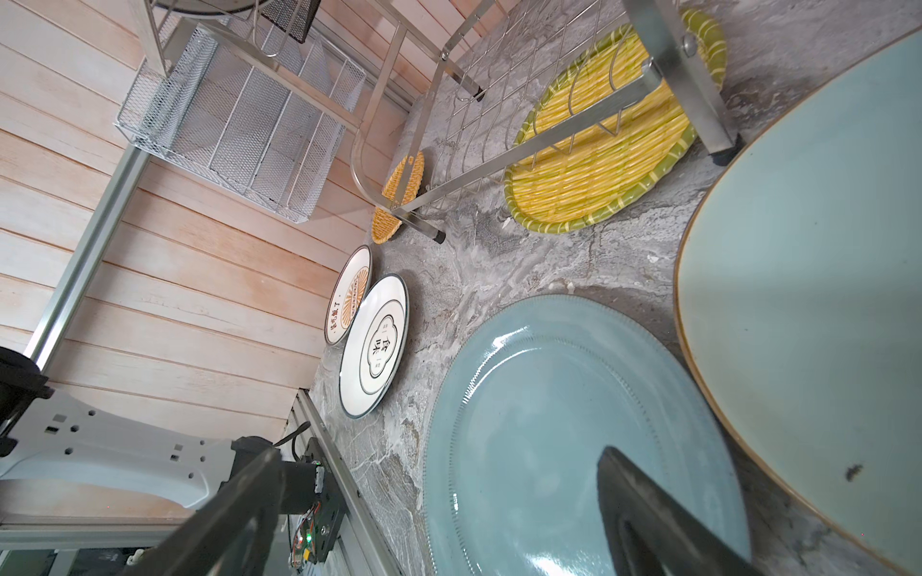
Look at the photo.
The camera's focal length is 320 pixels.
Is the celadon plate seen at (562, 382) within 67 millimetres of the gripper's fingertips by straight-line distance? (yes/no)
no
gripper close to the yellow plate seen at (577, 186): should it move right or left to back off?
left
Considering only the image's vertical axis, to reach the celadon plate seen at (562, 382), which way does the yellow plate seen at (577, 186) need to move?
down
